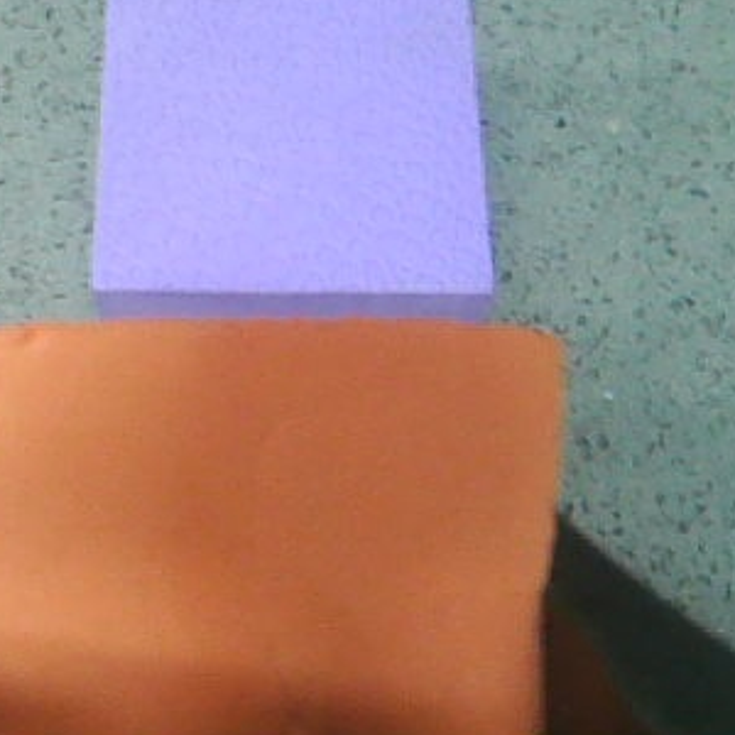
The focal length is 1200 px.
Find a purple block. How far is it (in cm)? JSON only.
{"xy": [290, 165], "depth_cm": 18.7}
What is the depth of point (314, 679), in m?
0.088
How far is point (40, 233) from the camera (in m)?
0.250
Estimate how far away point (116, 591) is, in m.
0.088
